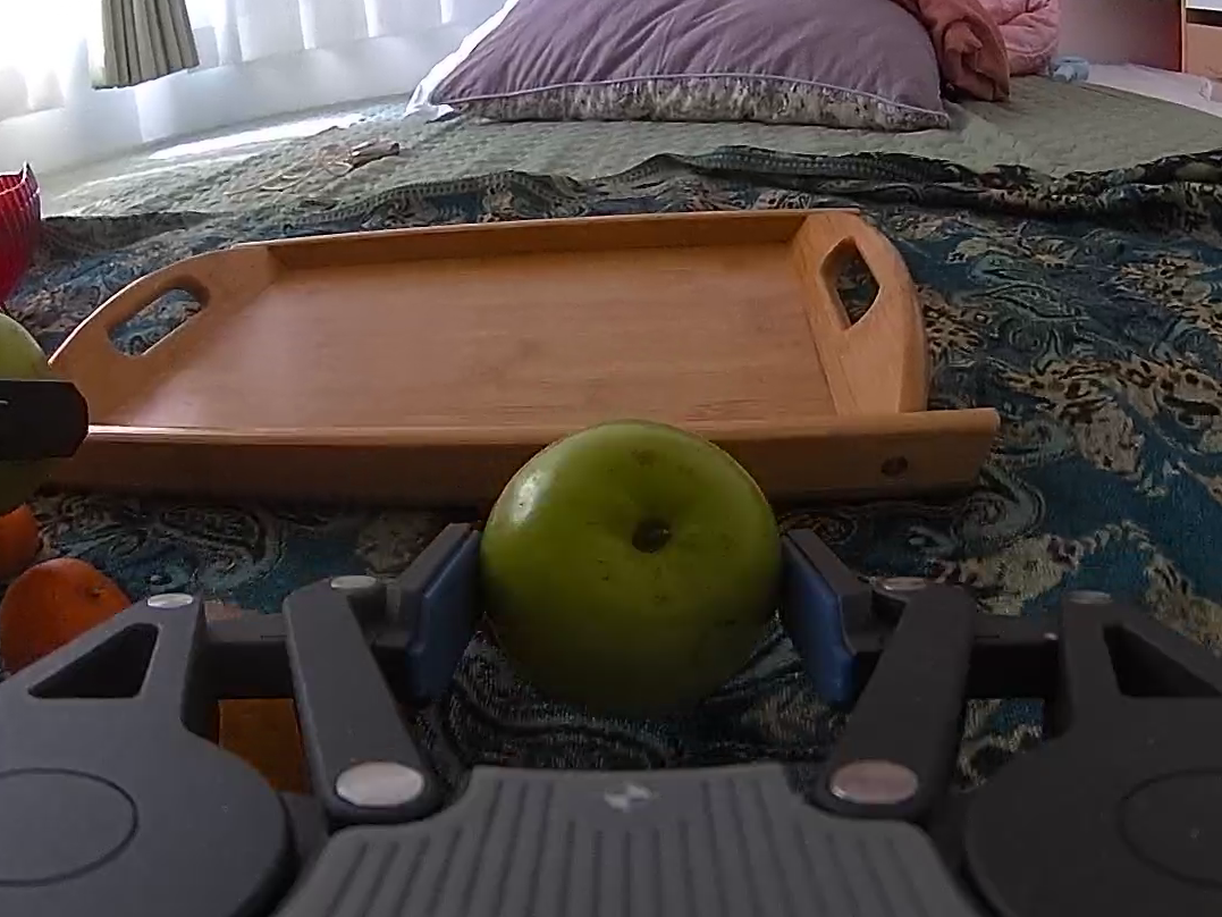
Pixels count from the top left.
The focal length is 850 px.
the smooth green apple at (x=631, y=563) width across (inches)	1.8
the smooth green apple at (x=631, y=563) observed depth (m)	0.116
